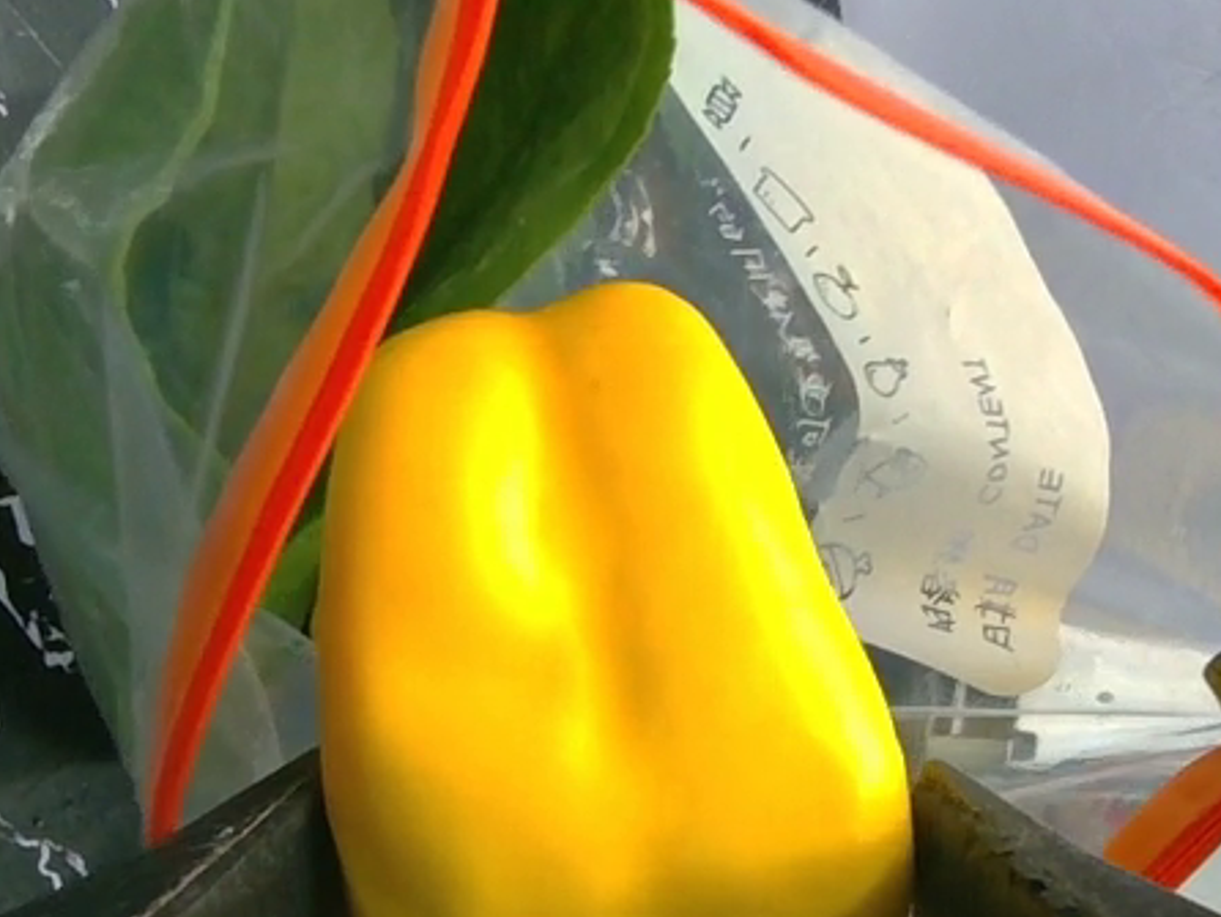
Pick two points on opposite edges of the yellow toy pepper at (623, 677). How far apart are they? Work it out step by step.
Actual size ≈ 5.3 cm
Edges: (325, 742), (850, 629)
Apparent size = sqrt((850 - 325)^2 + (742 - 629)^2) = 537 px
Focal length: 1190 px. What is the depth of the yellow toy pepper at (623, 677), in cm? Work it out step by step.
Distance from the camera = focal length * actual size / apparent size = 1190 * 5.3 / 537 = 11.7 cm
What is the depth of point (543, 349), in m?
0.128
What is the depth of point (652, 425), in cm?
12.2
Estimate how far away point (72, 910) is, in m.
0.090
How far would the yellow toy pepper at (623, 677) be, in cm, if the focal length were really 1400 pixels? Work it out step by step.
Distance from the camera = focal length * actual size / apparent size = 1400 * 5.3 / 537 = 13.8 cm
